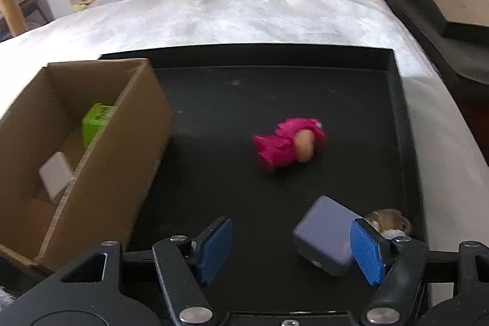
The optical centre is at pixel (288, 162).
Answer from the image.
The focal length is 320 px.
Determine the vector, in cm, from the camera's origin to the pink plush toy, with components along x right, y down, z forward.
(0.3, -0.5, 24.8)

